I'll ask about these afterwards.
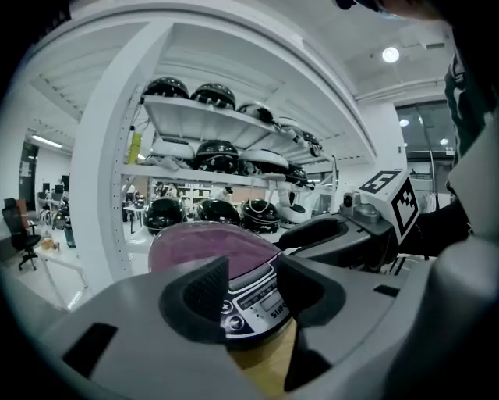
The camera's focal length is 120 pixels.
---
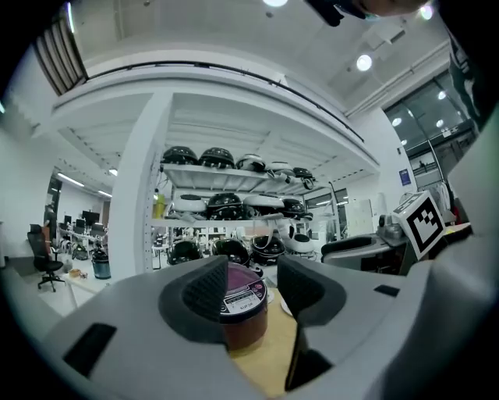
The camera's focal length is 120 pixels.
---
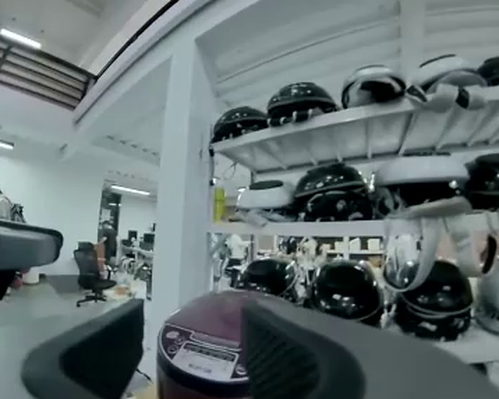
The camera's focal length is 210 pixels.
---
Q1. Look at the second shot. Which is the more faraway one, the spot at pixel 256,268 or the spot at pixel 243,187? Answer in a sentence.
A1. The spot at pixel 243,187 is farther.

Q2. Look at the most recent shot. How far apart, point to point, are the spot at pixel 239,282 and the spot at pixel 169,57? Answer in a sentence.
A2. It's about 1563 mm.

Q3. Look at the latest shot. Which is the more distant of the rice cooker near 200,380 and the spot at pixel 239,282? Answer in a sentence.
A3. I'd go with the spot at pixel 239,282.

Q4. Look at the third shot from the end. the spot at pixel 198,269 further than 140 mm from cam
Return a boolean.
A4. false

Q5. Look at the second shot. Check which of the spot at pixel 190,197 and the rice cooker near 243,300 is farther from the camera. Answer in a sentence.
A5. That would be the spot at pixel 190,197.

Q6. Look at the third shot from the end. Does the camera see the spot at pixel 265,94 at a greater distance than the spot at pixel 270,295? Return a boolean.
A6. true

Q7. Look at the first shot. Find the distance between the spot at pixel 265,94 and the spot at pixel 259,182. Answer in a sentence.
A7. They're about 1631 mm apart.

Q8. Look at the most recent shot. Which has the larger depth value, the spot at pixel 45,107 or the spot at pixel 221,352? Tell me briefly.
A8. Looks like the spot at pixel 45,107.

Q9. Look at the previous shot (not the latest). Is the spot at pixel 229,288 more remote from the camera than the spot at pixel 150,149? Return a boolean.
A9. false

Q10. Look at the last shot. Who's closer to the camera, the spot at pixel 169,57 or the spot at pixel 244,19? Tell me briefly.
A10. The spot at pixel 244,19, by the look of it.

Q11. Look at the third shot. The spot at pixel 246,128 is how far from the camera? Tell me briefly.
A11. Looks like 995 mm.

